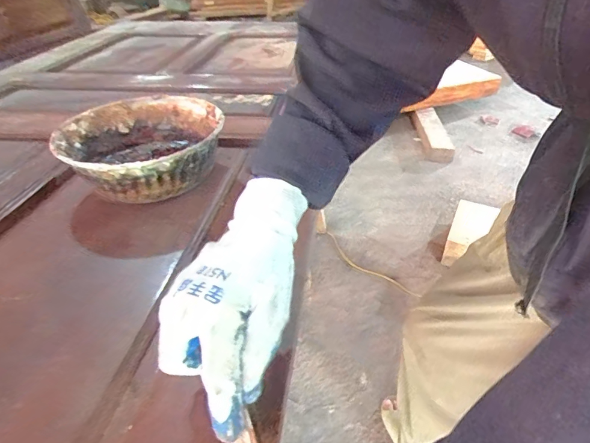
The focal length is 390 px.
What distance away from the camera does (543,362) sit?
3.68 inches

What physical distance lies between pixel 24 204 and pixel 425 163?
1.90m

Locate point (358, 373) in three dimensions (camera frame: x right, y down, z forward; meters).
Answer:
(0.186, 0.439, 1.122)

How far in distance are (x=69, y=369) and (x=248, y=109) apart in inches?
23.16

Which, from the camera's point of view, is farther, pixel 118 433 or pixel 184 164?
pixel 184 164

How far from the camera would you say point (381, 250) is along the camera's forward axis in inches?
60.32

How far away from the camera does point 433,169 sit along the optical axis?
6.820 ft

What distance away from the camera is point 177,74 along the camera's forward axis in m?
1.00

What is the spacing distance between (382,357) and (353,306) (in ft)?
0.64

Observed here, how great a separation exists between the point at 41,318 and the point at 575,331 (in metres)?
0.42

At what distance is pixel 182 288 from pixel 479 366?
0.48 m

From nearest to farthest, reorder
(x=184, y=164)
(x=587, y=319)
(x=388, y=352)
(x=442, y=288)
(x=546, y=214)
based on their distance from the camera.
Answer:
(x=587, y=319) → (x=546, y=214) → (x=184, y=164) → (x=442, y=288) → (x=388, y=352)

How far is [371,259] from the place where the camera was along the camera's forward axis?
149.4 centimetres

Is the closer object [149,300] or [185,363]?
[185,363]

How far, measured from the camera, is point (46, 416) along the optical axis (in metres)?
0.30

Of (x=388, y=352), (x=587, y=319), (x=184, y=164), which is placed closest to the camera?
(x=587, y=319)

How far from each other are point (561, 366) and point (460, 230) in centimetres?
144.6

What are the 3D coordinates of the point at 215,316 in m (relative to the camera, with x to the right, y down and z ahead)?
(-0.048, 0.058, 0.244)

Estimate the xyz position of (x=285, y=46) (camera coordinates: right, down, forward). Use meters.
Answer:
(-0.025, -0.541, 1.215)

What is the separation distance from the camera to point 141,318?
0.37m

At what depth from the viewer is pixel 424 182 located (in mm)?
1996

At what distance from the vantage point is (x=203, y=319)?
24.6 cm
